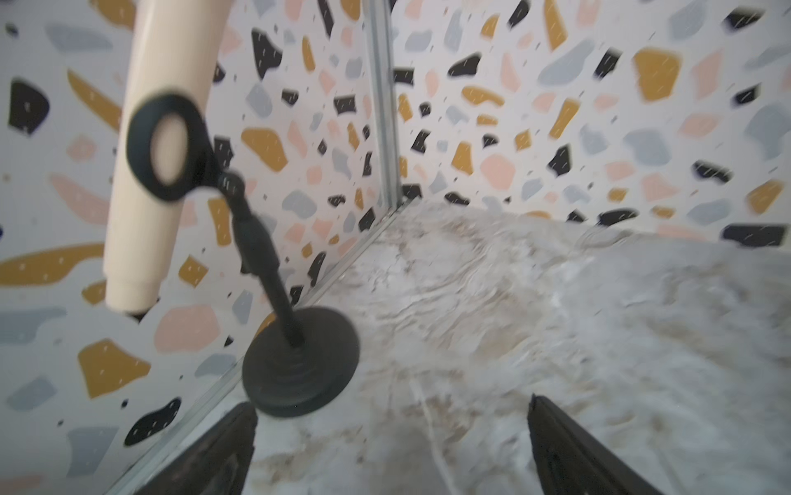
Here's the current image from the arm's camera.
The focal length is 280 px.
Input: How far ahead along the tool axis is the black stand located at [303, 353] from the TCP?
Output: 13.8 centimeters ahead.
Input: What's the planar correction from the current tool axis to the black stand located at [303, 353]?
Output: Move 8.4 centimeters to the left and 11.0 centimeters down.
